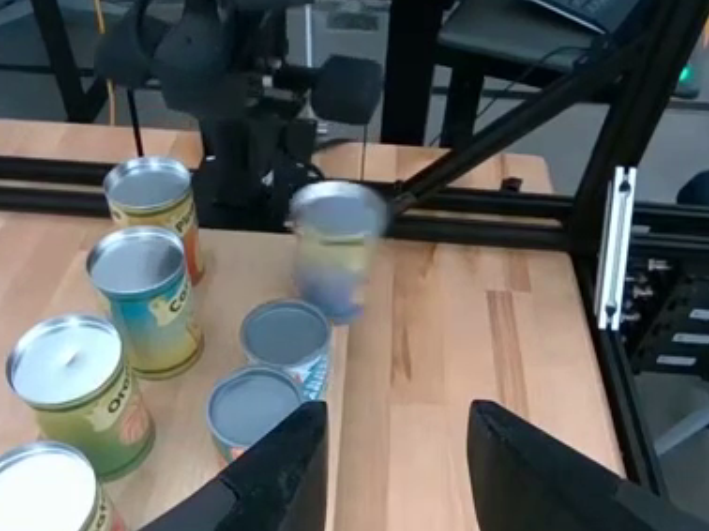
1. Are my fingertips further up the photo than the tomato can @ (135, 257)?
No.
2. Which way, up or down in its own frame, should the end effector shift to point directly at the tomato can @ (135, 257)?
Down.
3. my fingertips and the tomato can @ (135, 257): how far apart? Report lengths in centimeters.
35.5 centimeters.
